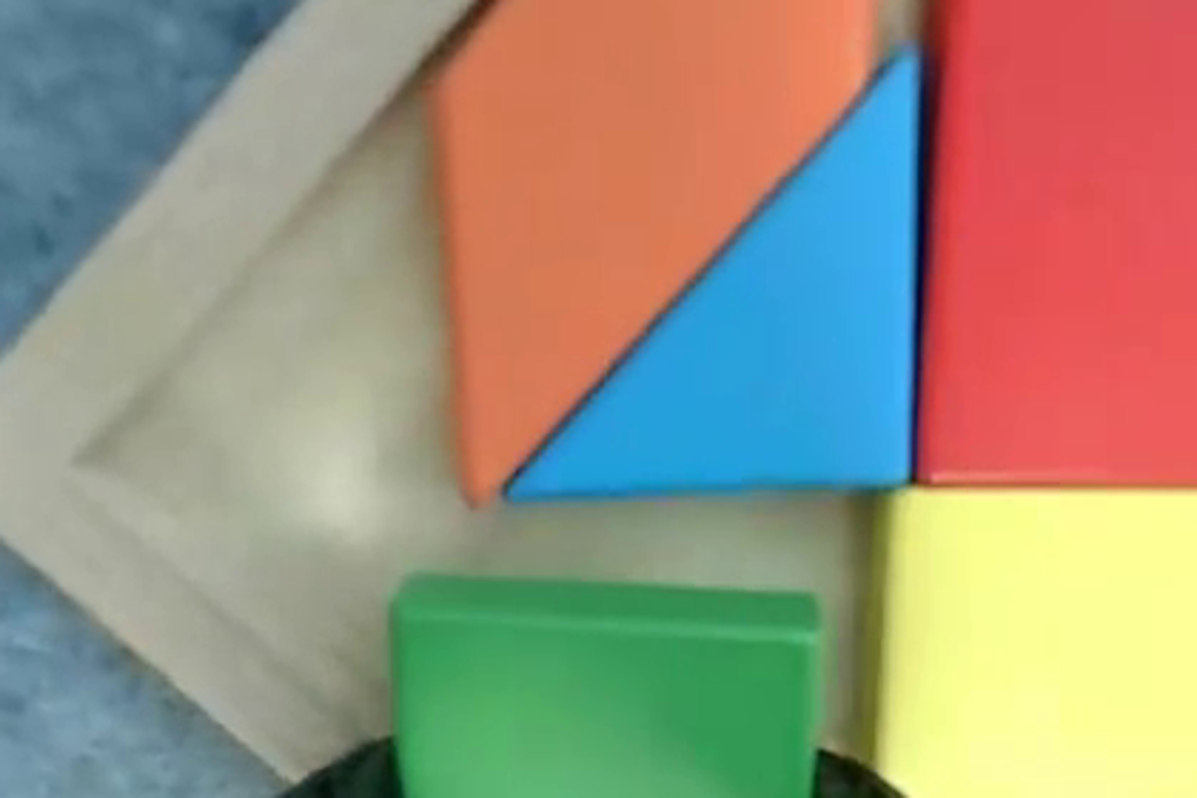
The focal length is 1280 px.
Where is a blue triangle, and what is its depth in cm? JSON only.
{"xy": [776, 343], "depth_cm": 10.6}
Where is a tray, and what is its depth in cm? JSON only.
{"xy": [263, 468], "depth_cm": 11.7}
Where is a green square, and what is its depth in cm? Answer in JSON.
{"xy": [605, 776], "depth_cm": 10.9}
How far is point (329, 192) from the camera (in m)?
0.109
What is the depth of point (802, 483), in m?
0.110
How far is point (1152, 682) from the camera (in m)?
0.116
